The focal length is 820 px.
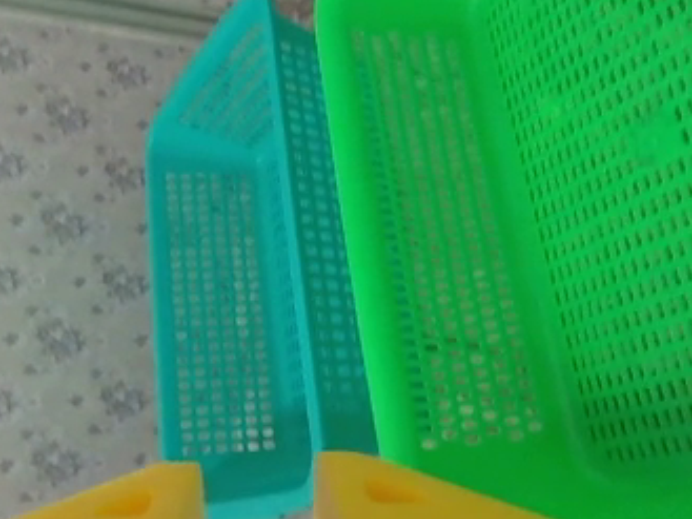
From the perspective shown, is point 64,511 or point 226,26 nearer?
point 64,511

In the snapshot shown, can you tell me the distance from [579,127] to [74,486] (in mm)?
576

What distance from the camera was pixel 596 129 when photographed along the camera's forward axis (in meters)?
0.433

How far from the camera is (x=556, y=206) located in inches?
17.86

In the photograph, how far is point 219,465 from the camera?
0.680 m

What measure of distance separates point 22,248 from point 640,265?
585 millimetres

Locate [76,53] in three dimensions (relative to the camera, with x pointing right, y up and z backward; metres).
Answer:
(-0.286, 0.219, -0.835)

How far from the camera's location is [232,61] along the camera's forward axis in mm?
633

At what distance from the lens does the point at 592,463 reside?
43.2 cm

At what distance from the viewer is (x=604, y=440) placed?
0.428m

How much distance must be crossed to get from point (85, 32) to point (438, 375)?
60.3 centimetres

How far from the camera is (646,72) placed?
40.5 cm

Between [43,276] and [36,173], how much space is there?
105 mm

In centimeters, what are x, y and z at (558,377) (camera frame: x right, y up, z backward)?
(10.9, -6.0, -45.0)

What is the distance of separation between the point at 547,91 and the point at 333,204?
15.2 centimetres

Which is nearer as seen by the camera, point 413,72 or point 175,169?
point 413,72

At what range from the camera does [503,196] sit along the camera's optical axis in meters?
0.480

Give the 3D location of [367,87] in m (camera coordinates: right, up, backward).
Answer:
(0.012, 0.101, -0.477)

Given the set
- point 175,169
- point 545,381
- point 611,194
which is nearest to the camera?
point 611,194

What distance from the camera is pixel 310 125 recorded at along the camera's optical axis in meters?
0.544

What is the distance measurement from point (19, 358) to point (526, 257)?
510 millimetres

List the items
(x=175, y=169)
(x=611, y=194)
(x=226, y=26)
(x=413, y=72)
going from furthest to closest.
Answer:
(x=175, y=169), (x=226, y=26), (x=413, y=72), (x=611, y=194)

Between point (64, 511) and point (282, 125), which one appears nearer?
point (64, 511)
